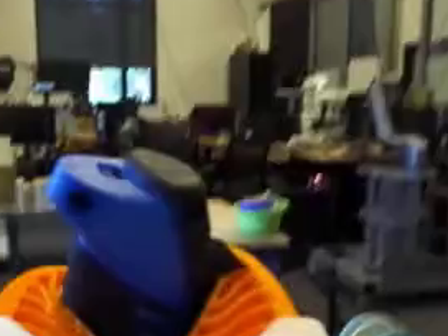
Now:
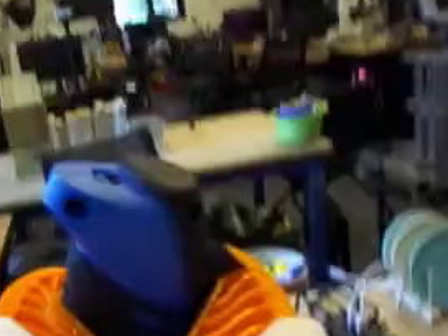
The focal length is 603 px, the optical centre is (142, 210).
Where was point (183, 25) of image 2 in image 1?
[154, 112]
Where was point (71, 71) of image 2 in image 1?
[43, 139]
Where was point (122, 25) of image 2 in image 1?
[95, 103]
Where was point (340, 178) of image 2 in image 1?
[294, 271]
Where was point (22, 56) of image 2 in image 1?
out of view
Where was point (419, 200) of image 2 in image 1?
[364, 301]
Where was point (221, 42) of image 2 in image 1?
[188, 132]
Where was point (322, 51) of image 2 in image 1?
[283, 154]
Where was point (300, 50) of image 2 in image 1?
[263, 150]
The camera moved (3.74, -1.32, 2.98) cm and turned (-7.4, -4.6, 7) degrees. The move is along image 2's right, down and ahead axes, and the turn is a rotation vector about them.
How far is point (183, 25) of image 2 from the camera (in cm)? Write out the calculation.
Same point in image 1: (154, 112)
Lens distortion: small
Without the rotation = (154, 112) rotated by (7.4, 4.6, -7) degrees = (186, 26)
Disparity in x = 186 - 183 = 3 px, too small to triangulate
Estimated depth: about 549.3 cm
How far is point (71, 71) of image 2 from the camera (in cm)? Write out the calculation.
Same point in image 1: (43, 139)
Lens distortion: small
Without the rotation = (43, 139) rotated by (7.4, 4.6, -7) degrees = (78, 70)
Disparity in x = 78 - 71 = 7 px, too small to triangulate
Estimated depth: about 454.4 cm
